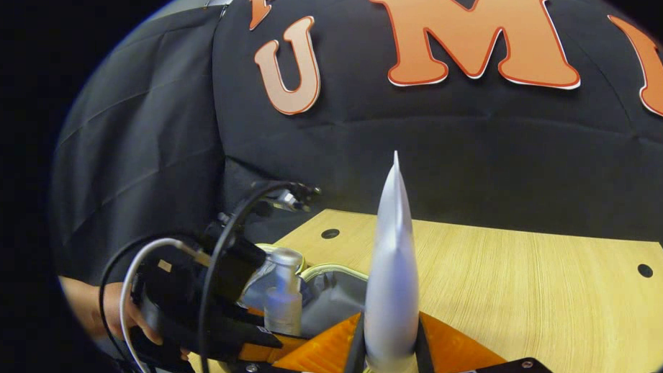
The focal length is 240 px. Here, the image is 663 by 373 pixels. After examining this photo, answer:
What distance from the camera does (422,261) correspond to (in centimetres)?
43.8

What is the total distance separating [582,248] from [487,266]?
0.891ft

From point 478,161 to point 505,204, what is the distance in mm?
137

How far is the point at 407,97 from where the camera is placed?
43.4 centimetres

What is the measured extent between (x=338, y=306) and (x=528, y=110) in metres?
0.540

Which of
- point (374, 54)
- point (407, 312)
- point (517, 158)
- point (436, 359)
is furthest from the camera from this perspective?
point (374, 54)

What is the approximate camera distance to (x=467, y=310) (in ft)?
0.911

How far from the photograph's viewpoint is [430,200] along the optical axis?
53.6 centimetres

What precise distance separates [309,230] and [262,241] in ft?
0.609

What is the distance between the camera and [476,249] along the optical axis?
418 millimetres

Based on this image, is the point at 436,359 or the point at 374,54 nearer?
the point at 436,359

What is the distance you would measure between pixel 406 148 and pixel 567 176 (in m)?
0.369

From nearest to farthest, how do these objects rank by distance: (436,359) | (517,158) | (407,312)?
1. (436,359)
2. (407,312)
3. (517,158)

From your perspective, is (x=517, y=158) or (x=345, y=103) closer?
(x=517, y=158)

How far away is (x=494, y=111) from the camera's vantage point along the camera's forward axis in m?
0.335

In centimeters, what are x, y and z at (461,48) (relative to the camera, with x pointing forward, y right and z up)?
(30.9, 21.1, 30.5)

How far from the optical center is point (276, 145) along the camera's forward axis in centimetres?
75.1

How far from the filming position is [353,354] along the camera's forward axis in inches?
3.29

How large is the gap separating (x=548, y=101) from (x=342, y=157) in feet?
1.682

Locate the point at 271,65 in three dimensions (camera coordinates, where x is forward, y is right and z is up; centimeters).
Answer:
(61.6, -20.9, 42.7)

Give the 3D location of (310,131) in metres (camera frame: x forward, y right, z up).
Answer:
(0.638, -0.064, 0.175)

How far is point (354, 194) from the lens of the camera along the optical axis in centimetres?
67.3

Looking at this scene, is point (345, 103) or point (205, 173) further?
point (205, 173)
